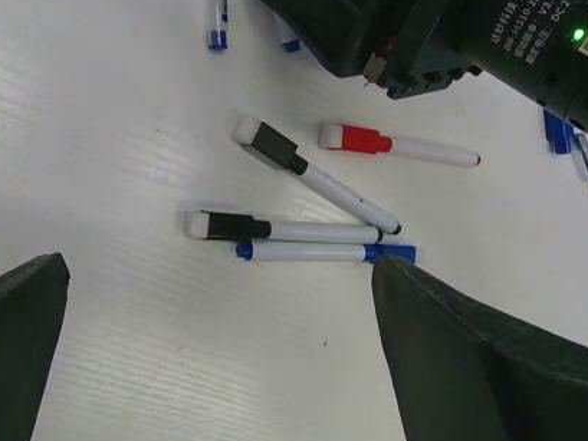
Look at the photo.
Prompt: distance camera point <76, 344>
Report lengths in cm.
Response: Roughly 23.3 cm

Prompt: depth of point <187, 292> relative to point <519, 438>, how much more
Report lengths in cm.
Response: Roughly 17.9 cm

Prompt: Say the depth of point <544, 56>. Report lengths in cm.
Response: Roughly 17.0 cm

Prompt: Give me the direct distance from point <519, 438> to point <420, 236>. Report lengths in cm.
Response: Roughly 25.7 cm

Prompt: Which is further off, point <94, 391> or point <420, 236>?
Response: Point <420, 236>

Prompt: In this photo, does point <104, 16> lie less than 10 cm from the point the shot was taken from? (Y/N)
Response: N

